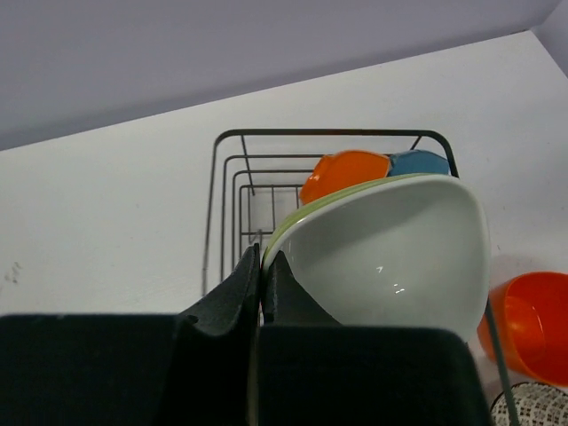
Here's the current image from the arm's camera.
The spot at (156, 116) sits 0.490 m from the camera.
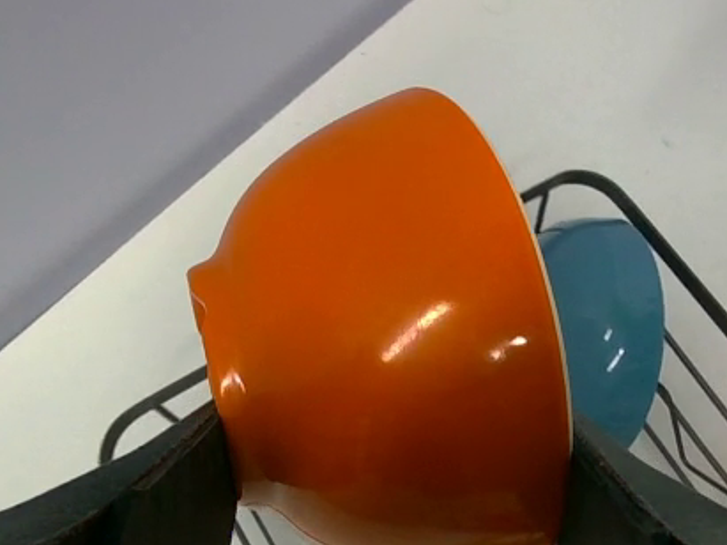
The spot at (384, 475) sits 0.115 m from the camera.
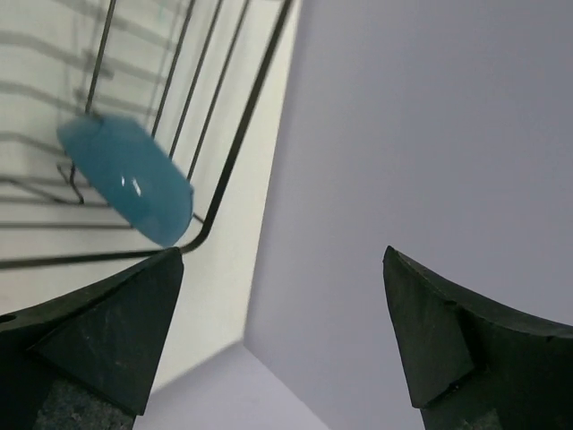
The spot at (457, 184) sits 0.350 m from the camera.
